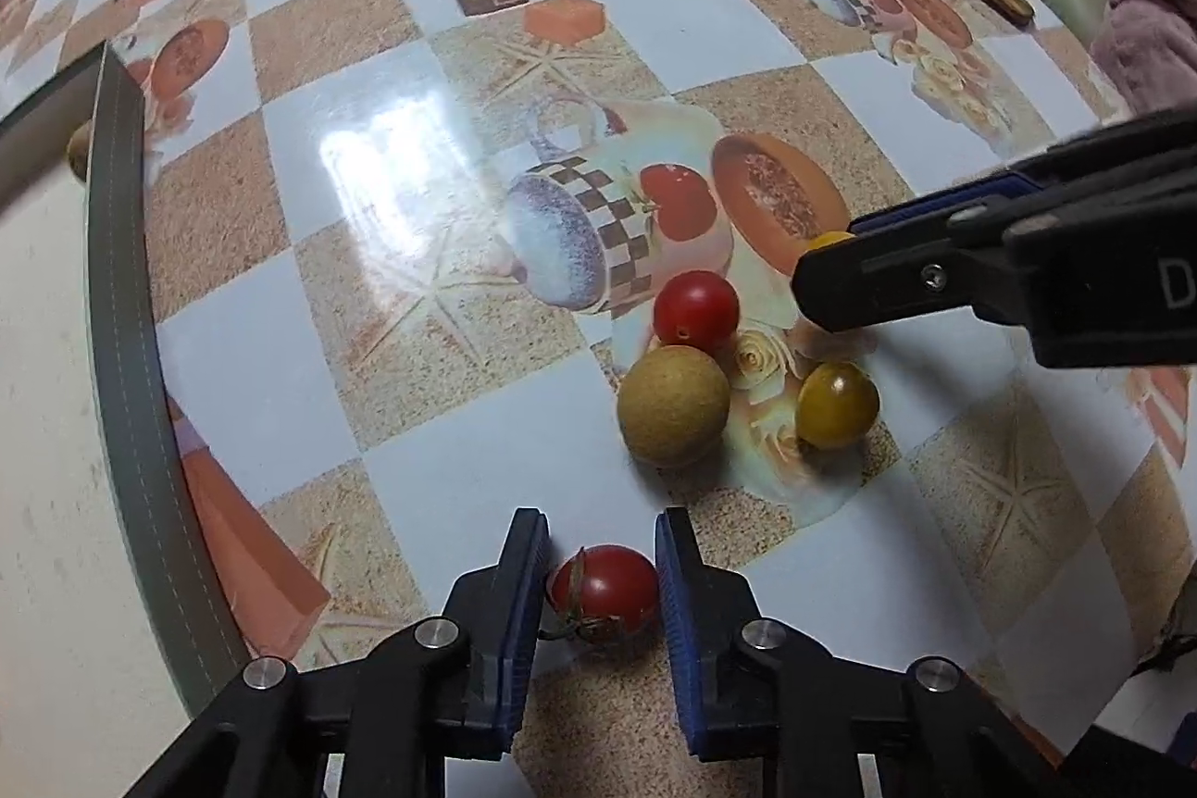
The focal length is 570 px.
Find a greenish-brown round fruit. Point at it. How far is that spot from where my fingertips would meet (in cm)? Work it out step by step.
Where the fingertips would meet: pixel (600, 526), depth: about 13.1 cm
Greenish-brown round fruit: pixel (676, 391), depth: about 11.9 cm
Forward = object depth - fingertip depth = 11.9 - 13.1 = -1.2 cm
Right of the fingertips: about 1.6 cm
Down from the fingertips: about -3.2 cm
Straight-line distance = sqrt(forward^2 + right^2 + down^2) = sqrt((-1.2)^2 + 1.6^2 + (-3.2)^2) = 3.8 cm
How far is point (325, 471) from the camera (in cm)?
12.9
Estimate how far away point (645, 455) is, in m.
0.124
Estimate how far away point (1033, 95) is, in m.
0.200
